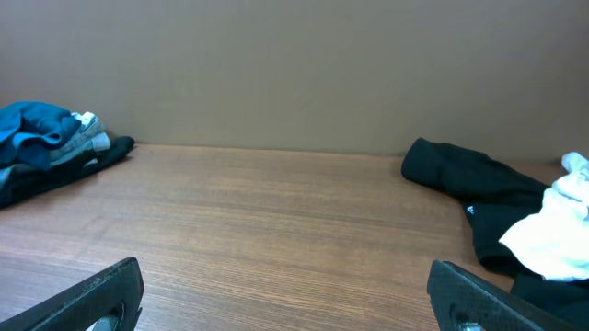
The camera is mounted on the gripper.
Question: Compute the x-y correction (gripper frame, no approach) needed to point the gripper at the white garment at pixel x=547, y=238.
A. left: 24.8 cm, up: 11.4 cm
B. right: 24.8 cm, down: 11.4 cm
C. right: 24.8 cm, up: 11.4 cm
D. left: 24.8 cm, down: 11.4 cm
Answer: B

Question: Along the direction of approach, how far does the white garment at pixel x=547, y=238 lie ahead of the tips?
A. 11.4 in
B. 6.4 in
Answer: B

